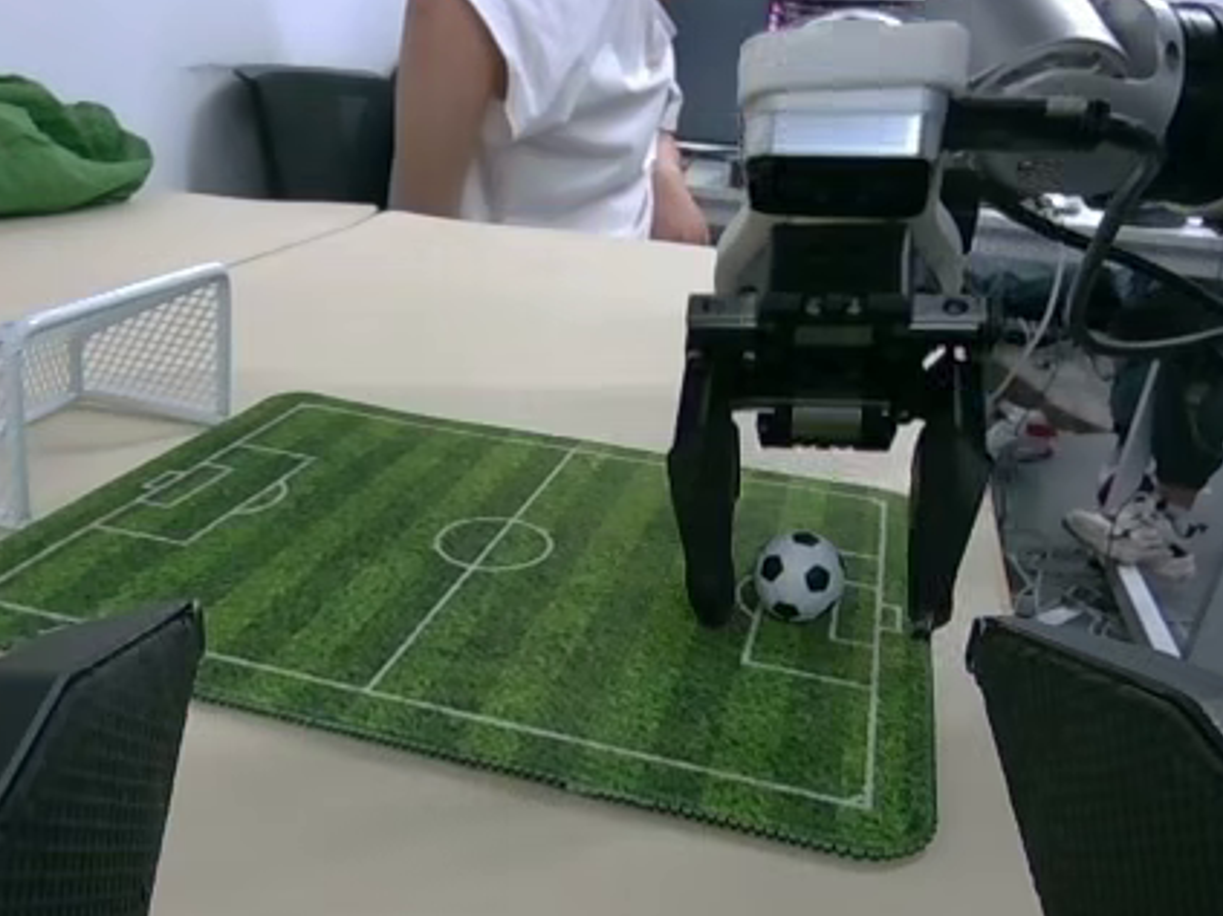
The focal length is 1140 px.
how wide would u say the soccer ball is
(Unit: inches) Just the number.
0.9

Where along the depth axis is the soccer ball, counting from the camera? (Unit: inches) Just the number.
11.2

